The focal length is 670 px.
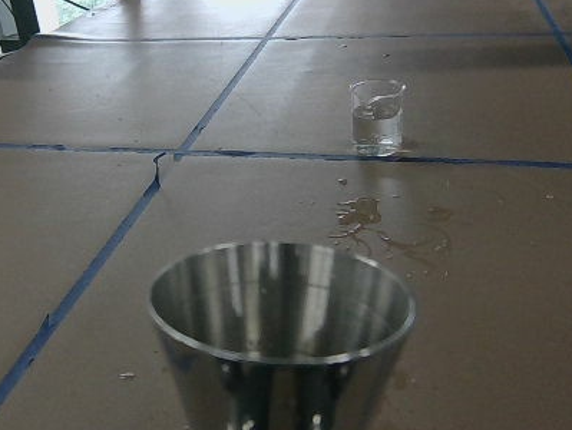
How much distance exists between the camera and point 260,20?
1082 millimetres

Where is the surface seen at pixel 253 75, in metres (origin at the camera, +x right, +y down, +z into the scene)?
(-0.042, -0.178, 0.842)

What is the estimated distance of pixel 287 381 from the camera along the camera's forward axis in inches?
7.11

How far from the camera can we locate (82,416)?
36.2 cm

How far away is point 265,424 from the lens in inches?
7.41

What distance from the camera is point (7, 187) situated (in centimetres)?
60.4

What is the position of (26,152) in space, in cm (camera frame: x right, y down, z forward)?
(-27.0, -6.4, 67.1)

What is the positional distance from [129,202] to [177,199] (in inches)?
1.62

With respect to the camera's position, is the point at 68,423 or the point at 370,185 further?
the point at 370,185

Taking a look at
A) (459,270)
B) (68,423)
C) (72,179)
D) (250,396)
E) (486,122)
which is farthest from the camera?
(486,122)

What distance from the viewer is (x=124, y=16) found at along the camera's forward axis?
118.5cm

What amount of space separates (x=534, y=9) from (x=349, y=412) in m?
0.98

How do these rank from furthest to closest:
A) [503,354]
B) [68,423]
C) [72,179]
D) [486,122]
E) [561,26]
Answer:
[561,26] > [486,122] > [72,179] > [503,354] > [68,423]

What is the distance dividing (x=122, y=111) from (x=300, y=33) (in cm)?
35.3

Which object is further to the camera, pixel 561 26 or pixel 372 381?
pixel 561 26

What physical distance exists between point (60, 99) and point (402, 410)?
0.61 meters

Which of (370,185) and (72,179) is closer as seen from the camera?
(370,185)

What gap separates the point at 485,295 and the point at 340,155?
0.23 metres

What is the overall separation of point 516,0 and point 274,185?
70.8cm

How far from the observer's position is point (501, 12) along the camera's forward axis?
103.2 cm

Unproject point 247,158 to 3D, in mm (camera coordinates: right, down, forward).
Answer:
(-37, -54, 633)

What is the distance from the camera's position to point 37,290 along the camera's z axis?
0.46 metres

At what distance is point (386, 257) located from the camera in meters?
0.48
